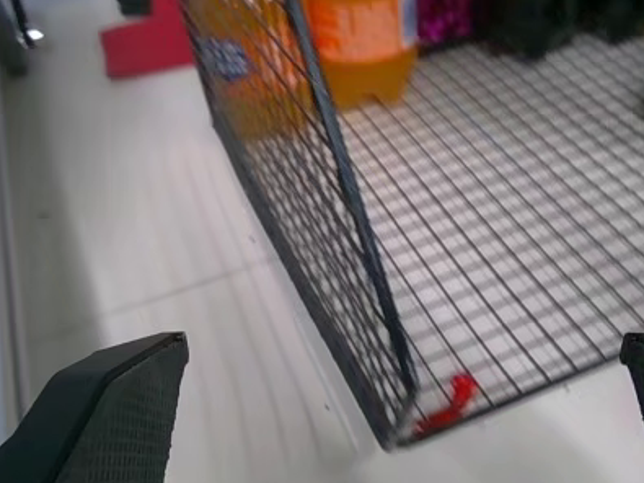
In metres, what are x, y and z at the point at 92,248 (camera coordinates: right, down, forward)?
(-0.117, 0.004, 0.334)

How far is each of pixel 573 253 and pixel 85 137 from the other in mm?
298

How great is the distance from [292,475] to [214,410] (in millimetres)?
45

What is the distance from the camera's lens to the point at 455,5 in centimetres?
43.7

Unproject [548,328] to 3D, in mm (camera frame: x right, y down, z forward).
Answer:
(93, 36, 259)

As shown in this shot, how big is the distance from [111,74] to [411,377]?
375mm

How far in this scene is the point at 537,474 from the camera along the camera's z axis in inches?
8.39

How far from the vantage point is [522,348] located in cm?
25.3

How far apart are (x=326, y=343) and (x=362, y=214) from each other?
0.116 m

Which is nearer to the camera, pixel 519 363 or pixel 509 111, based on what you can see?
pixel 519 363

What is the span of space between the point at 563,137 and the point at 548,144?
0.010 metres

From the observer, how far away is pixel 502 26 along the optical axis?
40.7cm

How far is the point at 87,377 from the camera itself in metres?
0.078

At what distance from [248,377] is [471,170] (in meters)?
0.167

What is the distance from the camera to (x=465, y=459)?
22.0 centimetres

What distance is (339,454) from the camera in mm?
228

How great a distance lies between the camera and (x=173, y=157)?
387 mm

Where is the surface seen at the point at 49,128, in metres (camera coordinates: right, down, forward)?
(-0.176, -0.073, 0.430)

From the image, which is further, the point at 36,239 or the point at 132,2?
the point at 132,2

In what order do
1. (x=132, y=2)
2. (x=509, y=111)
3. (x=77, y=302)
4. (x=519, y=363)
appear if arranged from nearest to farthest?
(x=519, y=363) < (x=77, y=302) < (x=509, y=111) < (x=132, y=2)

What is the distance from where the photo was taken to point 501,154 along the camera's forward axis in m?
0.353

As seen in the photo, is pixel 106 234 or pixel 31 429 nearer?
pixel 31 429

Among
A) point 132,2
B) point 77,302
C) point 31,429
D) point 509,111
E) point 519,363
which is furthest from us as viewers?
point 132,2
